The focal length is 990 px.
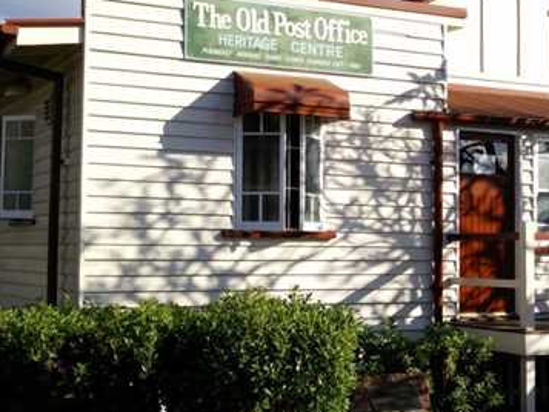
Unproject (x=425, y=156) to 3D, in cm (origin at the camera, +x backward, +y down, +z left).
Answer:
(-1134, -58, -175)

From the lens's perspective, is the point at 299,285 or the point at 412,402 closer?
the point at 412,402

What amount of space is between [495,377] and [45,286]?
15.9 feet

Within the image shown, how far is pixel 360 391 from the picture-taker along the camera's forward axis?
26.3ft

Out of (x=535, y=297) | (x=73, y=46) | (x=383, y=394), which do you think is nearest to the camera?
(x=383, y=394)

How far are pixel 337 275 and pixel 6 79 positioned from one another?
4.38 meters

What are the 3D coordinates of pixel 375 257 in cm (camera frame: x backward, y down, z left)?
(-1100, 58, -114)

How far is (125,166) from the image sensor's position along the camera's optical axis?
9.79 m

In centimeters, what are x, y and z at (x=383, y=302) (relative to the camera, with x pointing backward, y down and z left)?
(-1103, 108, -123)

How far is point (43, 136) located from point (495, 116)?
511 centimetres

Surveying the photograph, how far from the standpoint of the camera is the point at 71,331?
7.27m

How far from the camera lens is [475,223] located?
38.8 feet

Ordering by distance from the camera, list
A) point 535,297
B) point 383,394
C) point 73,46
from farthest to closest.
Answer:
point 535,297
point 73,46
point 383,394

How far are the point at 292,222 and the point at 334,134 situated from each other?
110cm

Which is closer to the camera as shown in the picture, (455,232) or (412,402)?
(412,402)

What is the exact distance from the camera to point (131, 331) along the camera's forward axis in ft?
23.9

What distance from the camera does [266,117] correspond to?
1048 centimetres

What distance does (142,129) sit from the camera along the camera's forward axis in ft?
32.4

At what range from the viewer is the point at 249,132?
34.2ft

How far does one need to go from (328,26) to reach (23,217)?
3949mm

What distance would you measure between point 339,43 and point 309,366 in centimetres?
466

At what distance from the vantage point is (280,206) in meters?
10.5
